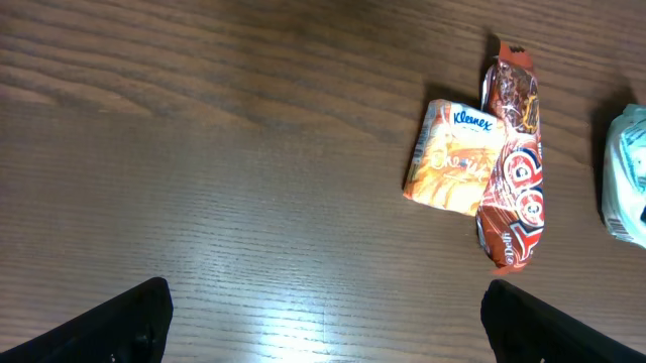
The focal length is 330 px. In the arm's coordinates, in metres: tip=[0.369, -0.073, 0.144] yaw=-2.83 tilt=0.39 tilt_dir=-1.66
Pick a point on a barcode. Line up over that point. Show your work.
Barcode: at (616, 227)
Spot straight below the gripper: (291, 206)
Gap right in the image: about 0.267 m
Gap up in the image: about -0.018 m
Image right, in the arm's axes = (cos(yaw), sin(yaw)) = (cos(-2.83), sin(-2.83)) = (-0.952, -0.307)
Image up, in the arm's axes = (-sin(yaw), cos(yaw)) = (0.307, -0.952)
Move = gap right * image right + gap up * image up = 0.267 * (-0.952, -0.307) + (-0.018) * (0.307, -0.952) = (-0.260, -0.065) m
New position = tip + move = (0.369, -0.073) + (-0.260, -0.065) = (0.109, -0.138) m
Length of the move = sqrt((-0.260)^2 + (-0.065)^2) = 0.268 m
Already lined up (within 0.02 m)? 0.268 >= 0.02, so no
